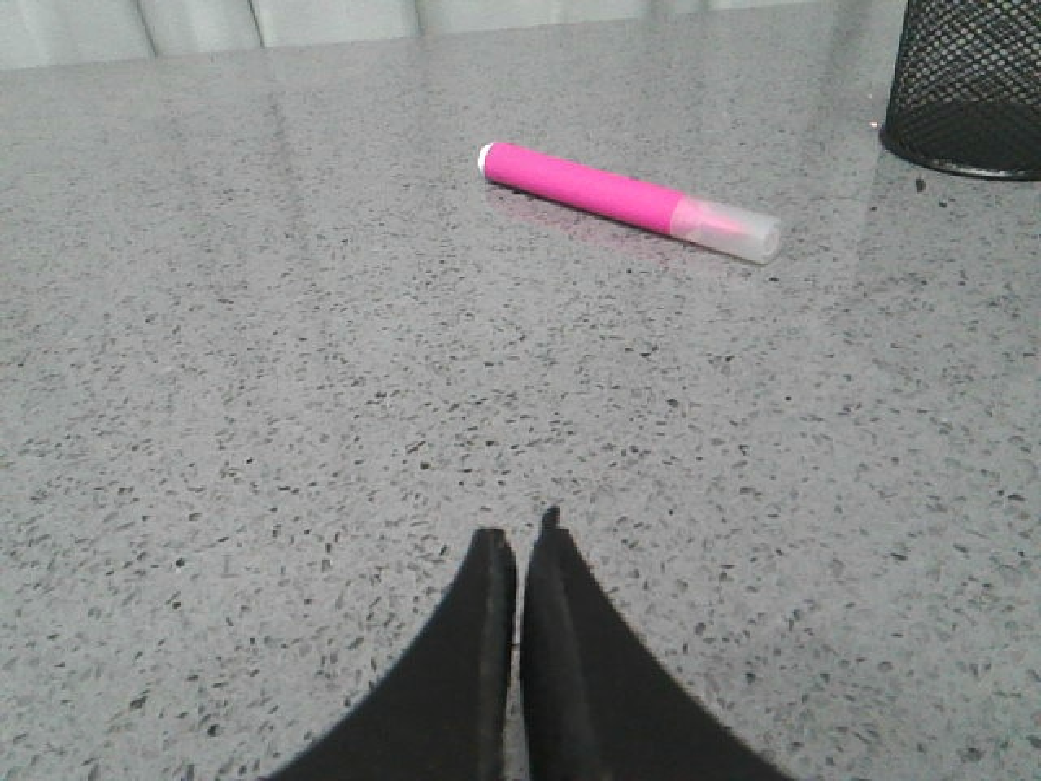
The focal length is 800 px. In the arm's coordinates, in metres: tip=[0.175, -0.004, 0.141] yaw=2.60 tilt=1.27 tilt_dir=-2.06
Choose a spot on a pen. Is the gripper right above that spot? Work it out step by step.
Pen: pixel (627, 199)
Where the gripper would land: (547, 730)
Error right in the image ≈ 0.033 m
Error up in the image ≈ 0.193 m
Image right, in the arm's axes = (cos(yaw), sin(yaw)) = (cos(2.60), sin(2.60)) = (-0.857, 0.516)
Image up, in the arm's axes = (-sin(yaw), cos(yaw)) = (-0.516, -0.857)
Move = error right × image right + error up × image up = 0.033 × (-0.857, 0.516) + 0.193 × (-0.516, -0.857) = (-0.128, -0.148) m
New position = tip + move = (0.175, -0.004) + (-0.128, -0.148) = (0.047, -0.152) m
Distance to move = √((-0.128)² + (-0.148)²) = 0.196 m
Lined up (within 0.02 m)? 0.196 ≥ 0.02, so no
